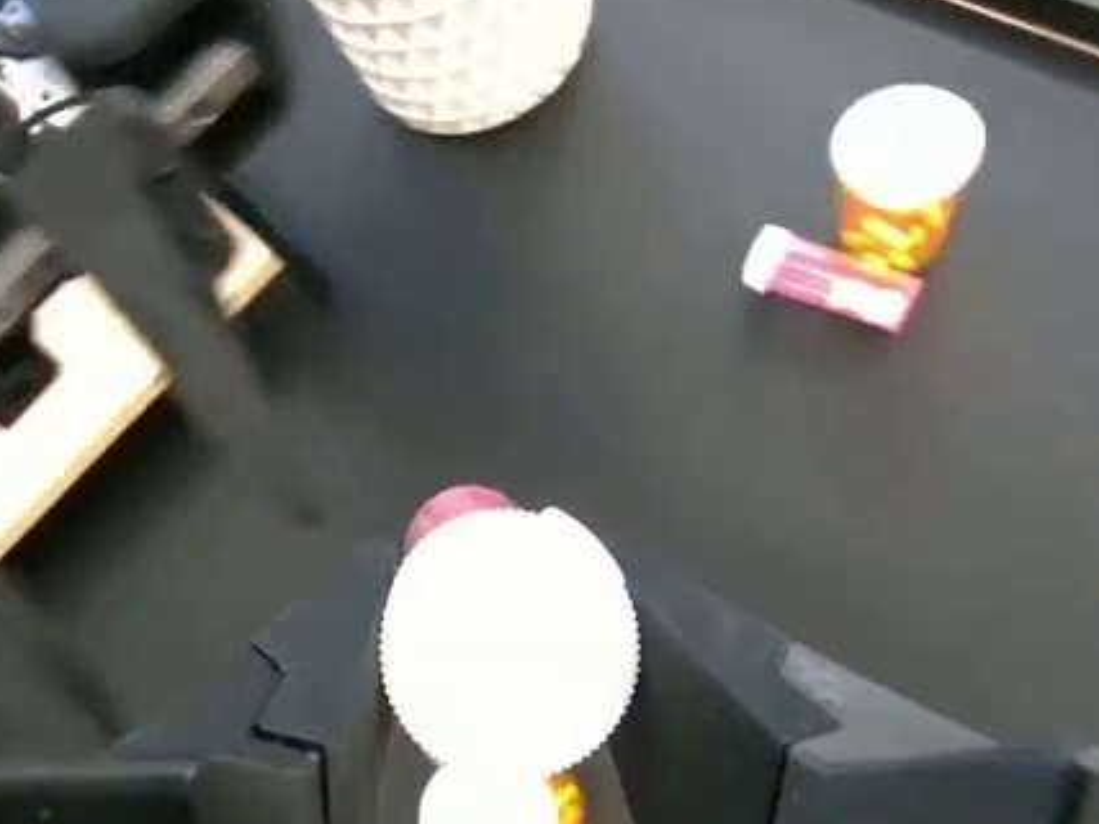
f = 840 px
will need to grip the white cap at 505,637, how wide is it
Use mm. About 24 millimetres
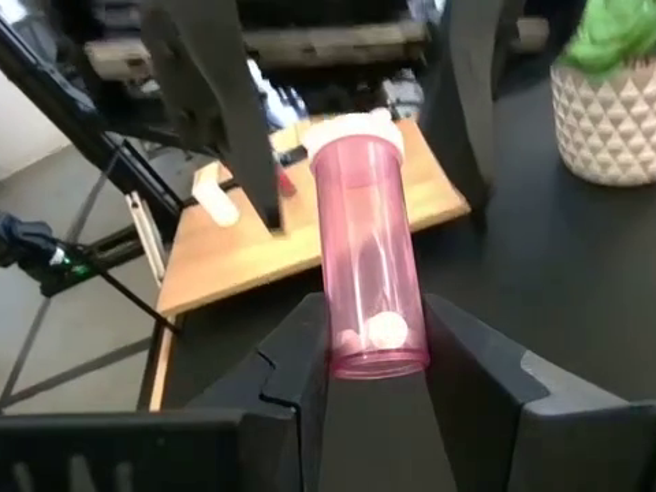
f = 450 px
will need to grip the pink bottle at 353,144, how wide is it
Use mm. About 21 millimetres
